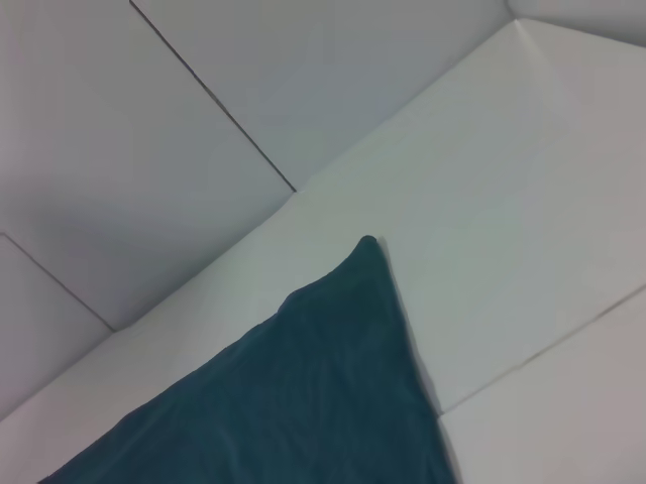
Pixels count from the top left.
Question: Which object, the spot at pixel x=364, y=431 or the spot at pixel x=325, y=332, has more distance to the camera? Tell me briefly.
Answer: The spot at pixel x=325, y=332 lies farther out.

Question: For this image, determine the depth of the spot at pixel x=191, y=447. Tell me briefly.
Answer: Close to 54.7 cm.

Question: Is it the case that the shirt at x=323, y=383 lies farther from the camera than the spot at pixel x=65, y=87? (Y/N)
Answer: N.

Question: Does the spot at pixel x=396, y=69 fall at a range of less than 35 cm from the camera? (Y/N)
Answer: N.

